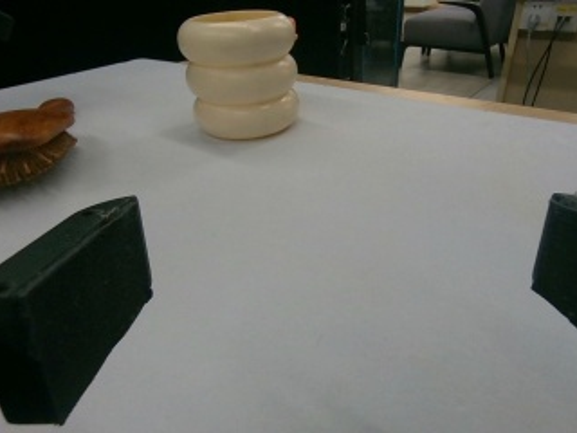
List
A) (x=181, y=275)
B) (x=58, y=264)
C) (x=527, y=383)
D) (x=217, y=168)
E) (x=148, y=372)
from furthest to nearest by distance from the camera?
(x=217, y=168) → (x=181, y=275) → (x=148, y=372) → (x=527, y=383) → (x=58, y=264)

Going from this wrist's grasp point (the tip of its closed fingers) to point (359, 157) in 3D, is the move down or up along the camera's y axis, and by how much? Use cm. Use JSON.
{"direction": "up", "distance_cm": 5.5}

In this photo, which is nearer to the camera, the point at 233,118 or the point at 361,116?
the point at 233,118

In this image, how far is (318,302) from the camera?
190 millimetres

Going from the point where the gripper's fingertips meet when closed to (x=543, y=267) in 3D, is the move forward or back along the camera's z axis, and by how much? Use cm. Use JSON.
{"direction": "back", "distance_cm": 2.7}

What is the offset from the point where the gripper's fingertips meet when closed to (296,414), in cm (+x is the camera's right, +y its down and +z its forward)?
(-1.3, 6.6, 3.2)

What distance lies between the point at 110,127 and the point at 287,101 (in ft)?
0.64

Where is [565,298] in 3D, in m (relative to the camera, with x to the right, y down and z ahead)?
(0.059, 0.018, 0.080)

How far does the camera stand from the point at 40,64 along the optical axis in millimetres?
1185

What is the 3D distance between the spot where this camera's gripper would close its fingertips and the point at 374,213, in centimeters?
14.4

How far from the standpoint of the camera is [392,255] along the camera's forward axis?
0.21m

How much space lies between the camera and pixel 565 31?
3.924 feet

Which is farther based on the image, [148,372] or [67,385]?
[148,372]

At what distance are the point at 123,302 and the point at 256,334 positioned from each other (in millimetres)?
102

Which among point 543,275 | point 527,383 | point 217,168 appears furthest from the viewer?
point 217,168

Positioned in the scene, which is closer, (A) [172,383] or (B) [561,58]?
(A) [172,383]

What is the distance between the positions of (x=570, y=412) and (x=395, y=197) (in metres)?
0.16

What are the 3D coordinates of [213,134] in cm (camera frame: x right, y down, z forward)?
(-6.9, -7.7, 37.2)

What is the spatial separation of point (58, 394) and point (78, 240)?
0.081ft

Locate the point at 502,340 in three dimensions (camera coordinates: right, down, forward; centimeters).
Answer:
(9.1, 5.3, 16.1)

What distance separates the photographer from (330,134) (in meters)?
0.37

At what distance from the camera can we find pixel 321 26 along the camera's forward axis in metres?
1.50

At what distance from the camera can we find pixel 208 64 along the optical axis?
33.2 cm

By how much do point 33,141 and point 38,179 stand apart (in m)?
0.04

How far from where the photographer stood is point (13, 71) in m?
1.15

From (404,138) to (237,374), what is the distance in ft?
0.87

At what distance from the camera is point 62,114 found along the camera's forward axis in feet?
1.07
